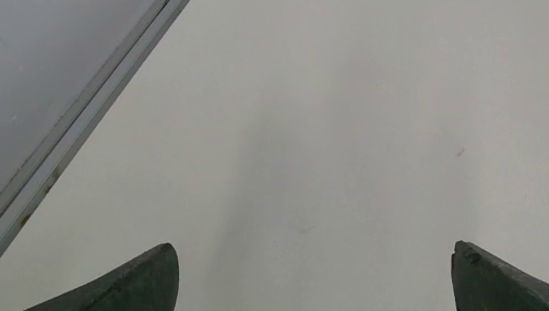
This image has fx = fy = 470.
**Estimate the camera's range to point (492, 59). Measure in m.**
0.358 m

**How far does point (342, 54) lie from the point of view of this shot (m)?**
0.370 m

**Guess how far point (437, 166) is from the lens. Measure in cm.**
29.5 cm

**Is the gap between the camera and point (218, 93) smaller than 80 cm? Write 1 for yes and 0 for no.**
1

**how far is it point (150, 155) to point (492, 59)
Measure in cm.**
26.5 cm

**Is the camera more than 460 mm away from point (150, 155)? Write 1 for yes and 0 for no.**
0

